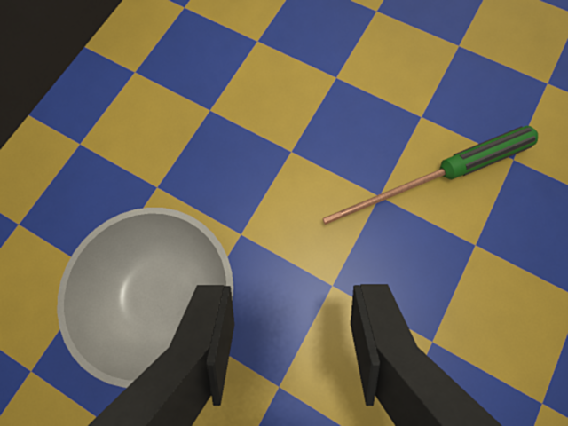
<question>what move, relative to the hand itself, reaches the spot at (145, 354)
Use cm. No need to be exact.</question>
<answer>Should be 7 centimetres to the left, 6 centimetres down and 3 centimetres forward.</answer>
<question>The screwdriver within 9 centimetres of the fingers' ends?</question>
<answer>no</answer>
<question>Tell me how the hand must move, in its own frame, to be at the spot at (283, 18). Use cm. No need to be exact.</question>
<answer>The fingertips need to go 1 centimetre to the left, 8 centimetres up and 18 centimetres forward.</answer>
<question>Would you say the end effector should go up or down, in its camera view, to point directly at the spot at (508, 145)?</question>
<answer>In the picture, up.</answer>
